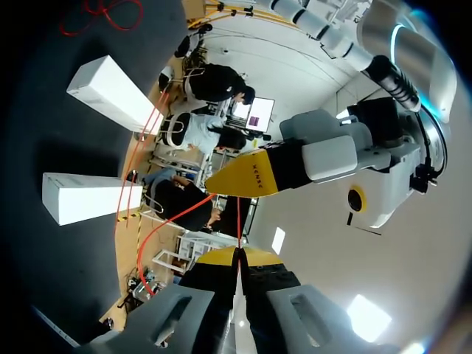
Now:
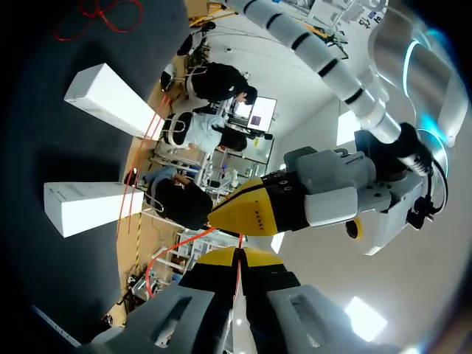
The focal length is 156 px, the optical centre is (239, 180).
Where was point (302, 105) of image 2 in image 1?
[300, 105]
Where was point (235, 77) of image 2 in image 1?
[233, 78]
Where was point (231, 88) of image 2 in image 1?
[228, 89]
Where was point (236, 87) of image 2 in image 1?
[234, 87]
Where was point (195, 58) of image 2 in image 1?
[193, 60]
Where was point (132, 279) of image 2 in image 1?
[132, 282]
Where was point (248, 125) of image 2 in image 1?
[247, 126]
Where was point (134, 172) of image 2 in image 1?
[133, 173]
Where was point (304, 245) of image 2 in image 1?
[306, 245]
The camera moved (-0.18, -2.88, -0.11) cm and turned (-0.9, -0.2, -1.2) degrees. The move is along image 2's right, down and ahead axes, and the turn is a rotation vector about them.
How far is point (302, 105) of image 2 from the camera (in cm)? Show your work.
Match in image 1: (300, 105)
Lens distortion: too large to triangulate
Estimated depth ≈ 323.1 cm
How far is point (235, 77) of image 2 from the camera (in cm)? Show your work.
Match in image 1: (233, 78)
Lens distortion: too large to triangulate
Estimated depth ≈ 131.0 cm
